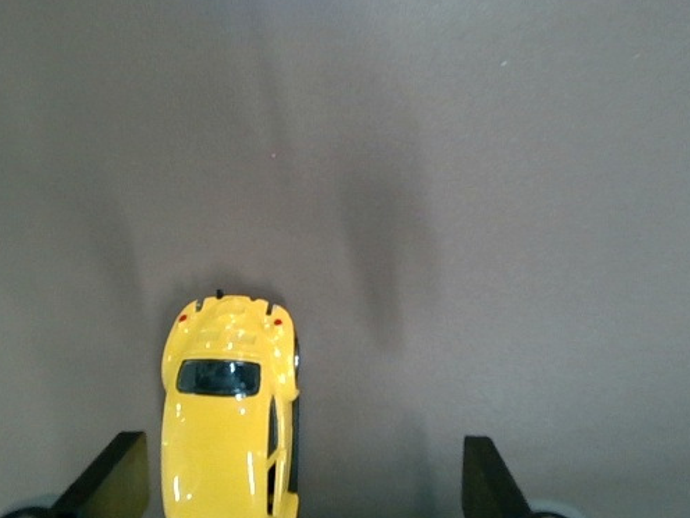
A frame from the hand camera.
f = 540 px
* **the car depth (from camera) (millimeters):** 166
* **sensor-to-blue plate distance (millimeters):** Not in the image.
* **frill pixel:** Frill not found.
